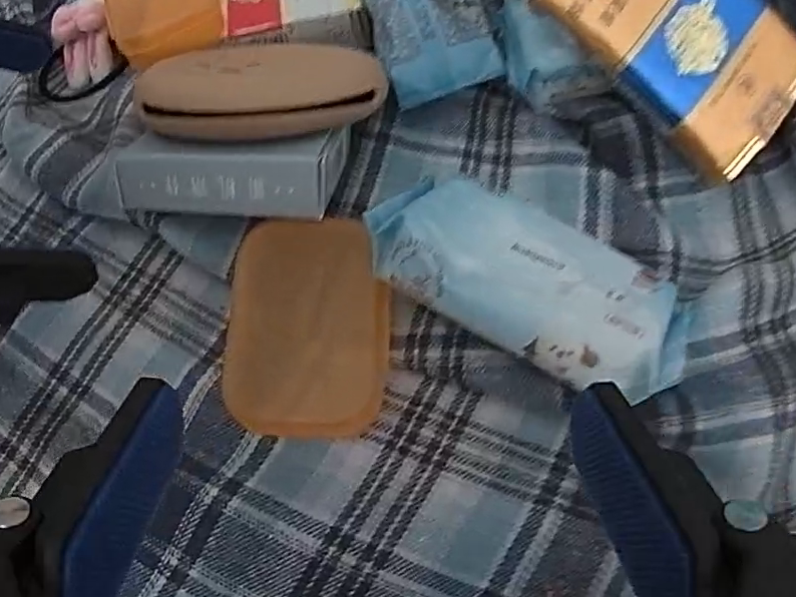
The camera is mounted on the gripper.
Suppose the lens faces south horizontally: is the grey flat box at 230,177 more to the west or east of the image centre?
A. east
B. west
A.

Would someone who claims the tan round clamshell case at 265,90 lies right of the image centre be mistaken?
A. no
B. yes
B.

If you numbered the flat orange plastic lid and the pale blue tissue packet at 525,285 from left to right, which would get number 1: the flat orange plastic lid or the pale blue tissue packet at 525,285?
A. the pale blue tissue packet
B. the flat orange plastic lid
B.

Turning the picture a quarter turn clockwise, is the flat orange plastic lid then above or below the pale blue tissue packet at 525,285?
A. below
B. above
B.

